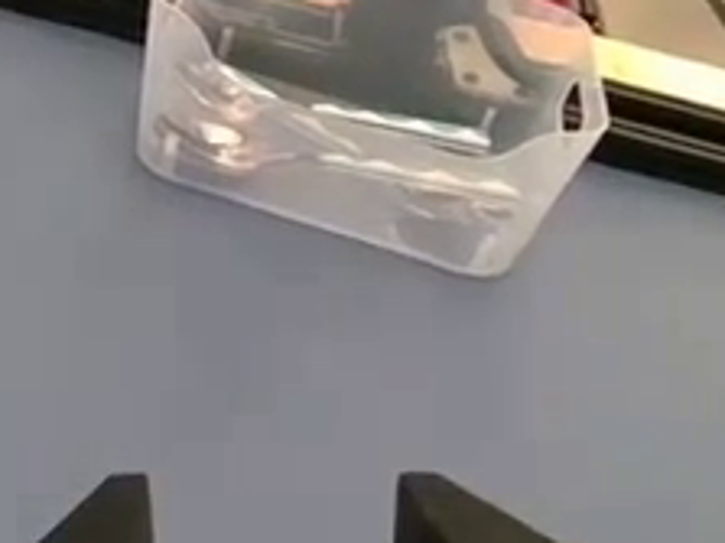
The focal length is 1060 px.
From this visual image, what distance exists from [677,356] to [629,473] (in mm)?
91

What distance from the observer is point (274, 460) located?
0.360m

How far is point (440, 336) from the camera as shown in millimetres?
447

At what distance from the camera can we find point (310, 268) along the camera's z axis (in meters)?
0.456

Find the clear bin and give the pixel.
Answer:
(369, 76)

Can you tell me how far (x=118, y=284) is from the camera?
1.339ft

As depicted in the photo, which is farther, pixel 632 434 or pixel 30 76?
pixel 30 76

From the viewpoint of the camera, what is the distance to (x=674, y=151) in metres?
0.621

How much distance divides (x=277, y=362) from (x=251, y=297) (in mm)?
38

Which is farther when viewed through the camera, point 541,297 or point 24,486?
point 541,297

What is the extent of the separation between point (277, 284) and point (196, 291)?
0.122 ft

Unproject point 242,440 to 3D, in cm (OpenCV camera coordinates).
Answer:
(-4.2, 5.9, 36.3)

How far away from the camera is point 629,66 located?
724 mm

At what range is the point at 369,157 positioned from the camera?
0.462 meters

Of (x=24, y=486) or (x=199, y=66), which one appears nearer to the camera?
(x=24, y=486)

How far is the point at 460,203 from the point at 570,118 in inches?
2.52

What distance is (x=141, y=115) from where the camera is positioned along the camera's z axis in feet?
1.689

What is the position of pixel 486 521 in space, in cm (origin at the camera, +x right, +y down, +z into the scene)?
(1.0, 2.2, 9.3)
